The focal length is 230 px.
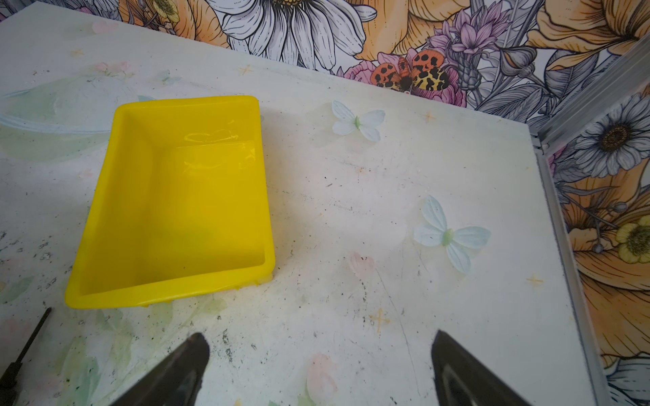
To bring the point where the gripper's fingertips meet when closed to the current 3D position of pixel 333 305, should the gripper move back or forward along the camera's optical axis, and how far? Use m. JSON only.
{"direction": "forward", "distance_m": 0.187}

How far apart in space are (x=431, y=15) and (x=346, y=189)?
31.2 centimetres

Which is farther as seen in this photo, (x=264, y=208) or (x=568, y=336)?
(x=568, y=336)

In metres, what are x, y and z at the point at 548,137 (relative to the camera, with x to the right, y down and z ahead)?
(0.468, -0.145, 0.464)

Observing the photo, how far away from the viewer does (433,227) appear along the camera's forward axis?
13.39 inches

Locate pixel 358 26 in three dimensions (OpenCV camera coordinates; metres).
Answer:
(0.072, -0.323, 0.419)

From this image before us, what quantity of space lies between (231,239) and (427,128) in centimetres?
39.2

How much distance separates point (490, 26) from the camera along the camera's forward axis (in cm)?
37.3

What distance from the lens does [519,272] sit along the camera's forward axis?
319mm

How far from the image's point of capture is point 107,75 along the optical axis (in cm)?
42.7

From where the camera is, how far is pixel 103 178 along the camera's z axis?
249 millimetres

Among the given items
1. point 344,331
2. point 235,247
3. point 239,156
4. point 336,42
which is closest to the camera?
point 344,331

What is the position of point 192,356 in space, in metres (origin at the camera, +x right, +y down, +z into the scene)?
(-0.046, 0.049, 0.083)

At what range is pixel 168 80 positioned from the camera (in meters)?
0.434

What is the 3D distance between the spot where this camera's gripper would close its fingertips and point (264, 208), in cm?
17.3

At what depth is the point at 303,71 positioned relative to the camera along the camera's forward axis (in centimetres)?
47.6

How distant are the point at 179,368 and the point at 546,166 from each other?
67.6 cm

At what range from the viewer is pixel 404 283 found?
0.985 feet

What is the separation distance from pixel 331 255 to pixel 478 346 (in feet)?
0.667

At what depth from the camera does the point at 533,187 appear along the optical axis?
38.8 centimetres

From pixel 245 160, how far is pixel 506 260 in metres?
0.412

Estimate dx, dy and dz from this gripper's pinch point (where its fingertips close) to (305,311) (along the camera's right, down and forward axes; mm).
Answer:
(-16, 60, 182)

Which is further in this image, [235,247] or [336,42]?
[336,42]

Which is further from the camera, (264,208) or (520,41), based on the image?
(520,41)

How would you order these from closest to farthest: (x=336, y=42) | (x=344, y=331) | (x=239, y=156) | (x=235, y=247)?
(x=344, y=331), (x=235, y=247), (x=239, y=156), (x=336, y=42)

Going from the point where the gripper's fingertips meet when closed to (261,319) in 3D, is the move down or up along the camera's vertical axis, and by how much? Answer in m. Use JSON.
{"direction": "down", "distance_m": 0.066}

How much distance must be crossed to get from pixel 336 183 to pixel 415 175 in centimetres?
13.6
